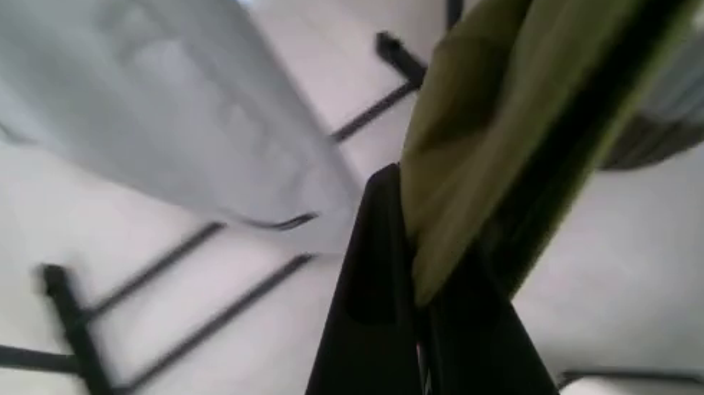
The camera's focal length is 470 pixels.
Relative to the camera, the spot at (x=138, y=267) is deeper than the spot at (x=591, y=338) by 14.8 centimeters.
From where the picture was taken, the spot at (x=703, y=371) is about 58.9 centimeters away.
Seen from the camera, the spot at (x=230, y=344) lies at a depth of 71.2 centimeters.
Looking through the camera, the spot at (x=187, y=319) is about 73.0 centimeters away.
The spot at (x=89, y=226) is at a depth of 83.1 centimeters.
